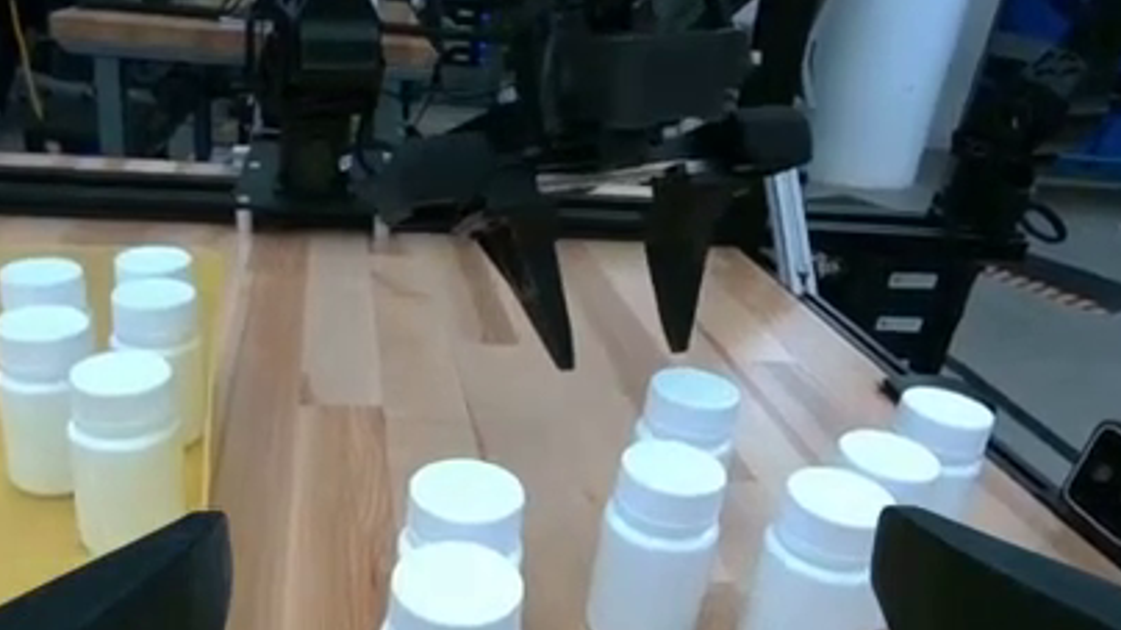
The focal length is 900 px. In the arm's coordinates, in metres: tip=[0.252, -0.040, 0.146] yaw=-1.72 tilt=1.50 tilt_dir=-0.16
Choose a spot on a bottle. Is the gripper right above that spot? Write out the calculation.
Bottle: pixel (689, 414)
Where the gripper would land: below the picture
Gap right in the picture ≈ 0.078 m
Gap up in the picture ≈ 0.224 m
Picture right, in the arm's axes = (cos(yaw), sin(yaw)) = (cos(-1.72), sin(-1.72)) = (-0.149, -0.989)
Picture up, in the arm's axes = (-sin(yaw), cos(yaw)) = (0.989, -0.149)
Move = gap right × picture right + gap up × picture up = 0.078 × (-0.149, -0.989) + 0.224 × (0.989, -0.149) = (0.210, -0.111) m
Goal = tip + move = (0.252, -0.040) + (0.210, -0.111) = (0.462, -0.151) m
Length of the move = √(0.210² + (-0.111)²) = 0.238 m
Lined up (within 0.02 m)? 0.238 ≥ 0.02, so no
